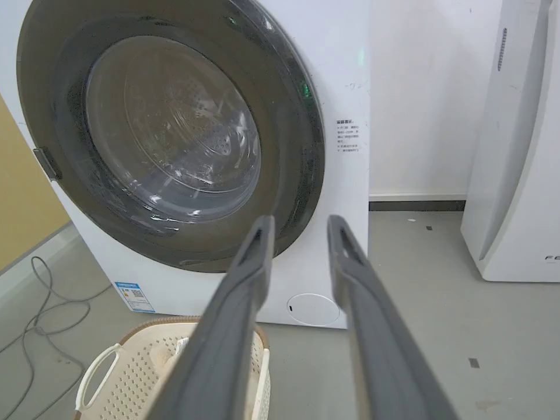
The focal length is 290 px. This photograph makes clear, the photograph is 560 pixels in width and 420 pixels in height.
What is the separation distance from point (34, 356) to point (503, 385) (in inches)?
42.25

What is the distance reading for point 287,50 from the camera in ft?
1.048

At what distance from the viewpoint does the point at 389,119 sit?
84.1 cm

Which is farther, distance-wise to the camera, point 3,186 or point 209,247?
point 3,186

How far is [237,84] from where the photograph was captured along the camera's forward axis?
14.58 inches

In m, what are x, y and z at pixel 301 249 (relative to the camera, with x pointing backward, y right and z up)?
(-0.522, 0.039, -0.072)

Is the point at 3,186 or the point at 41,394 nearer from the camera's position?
the point at 41,394

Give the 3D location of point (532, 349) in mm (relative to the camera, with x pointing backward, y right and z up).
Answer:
(-538, 512, -285)

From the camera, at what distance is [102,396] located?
49.1 cm

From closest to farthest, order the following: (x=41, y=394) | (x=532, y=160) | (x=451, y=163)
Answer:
(x=532, y=160) → (x=41, y=394) → (x=451, y=163)

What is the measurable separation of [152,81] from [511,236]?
76.4 centimetres

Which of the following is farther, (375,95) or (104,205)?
(375,95)

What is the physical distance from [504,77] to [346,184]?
1.380ft

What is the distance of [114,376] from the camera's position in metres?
0.519

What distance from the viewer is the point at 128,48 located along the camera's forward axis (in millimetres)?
412

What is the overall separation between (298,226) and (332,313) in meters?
0.263

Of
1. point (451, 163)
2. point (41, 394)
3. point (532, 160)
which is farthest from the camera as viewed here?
point (451, 163)

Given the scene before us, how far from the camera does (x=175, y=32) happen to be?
14.33 inches

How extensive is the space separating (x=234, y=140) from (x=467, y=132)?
2.332ft

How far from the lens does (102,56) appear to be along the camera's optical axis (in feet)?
1.381

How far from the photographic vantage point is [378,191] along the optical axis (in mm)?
969

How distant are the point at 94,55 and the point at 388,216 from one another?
2.965 feet

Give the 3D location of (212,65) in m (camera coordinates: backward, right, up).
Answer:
(-0.412, -0.097, 0.207)
